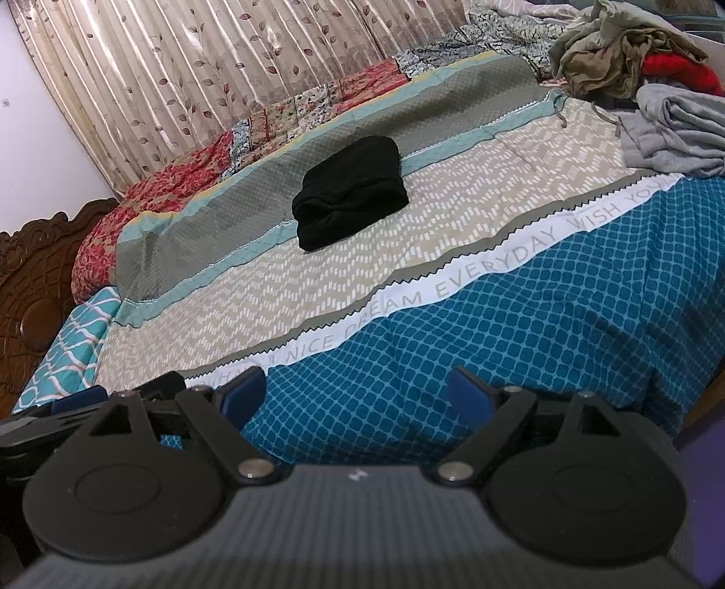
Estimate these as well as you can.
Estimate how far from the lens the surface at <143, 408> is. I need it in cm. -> approx. 7.3 centimeters
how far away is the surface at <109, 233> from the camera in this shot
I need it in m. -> approx. 0.930 meters
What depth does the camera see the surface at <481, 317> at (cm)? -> approx. 27.2 centimeters
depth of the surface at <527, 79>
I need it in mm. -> approx. 591 millimeters
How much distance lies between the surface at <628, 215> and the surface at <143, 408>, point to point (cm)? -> approx. 37.5 centimeters
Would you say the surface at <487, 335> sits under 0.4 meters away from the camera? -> yes
